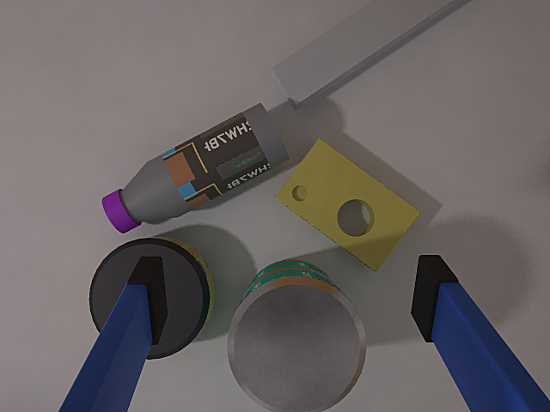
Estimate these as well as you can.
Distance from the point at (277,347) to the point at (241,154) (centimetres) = 13.1
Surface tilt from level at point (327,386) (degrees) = 0
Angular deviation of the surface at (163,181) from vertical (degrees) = 89
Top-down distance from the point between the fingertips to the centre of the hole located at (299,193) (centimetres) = 4.6
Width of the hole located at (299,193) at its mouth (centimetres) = 1.2
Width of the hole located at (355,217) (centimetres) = 2.7
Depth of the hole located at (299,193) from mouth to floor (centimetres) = 0.3
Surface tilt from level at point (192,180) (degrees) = 20
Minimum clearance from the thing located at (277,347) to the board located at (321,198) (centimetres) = 2.3
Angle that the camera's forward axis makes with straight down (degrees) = 2
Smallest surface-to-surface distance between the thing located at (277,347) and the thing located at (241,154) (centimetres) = 6.2
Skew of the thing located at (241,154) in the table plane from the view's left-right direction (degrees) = 28
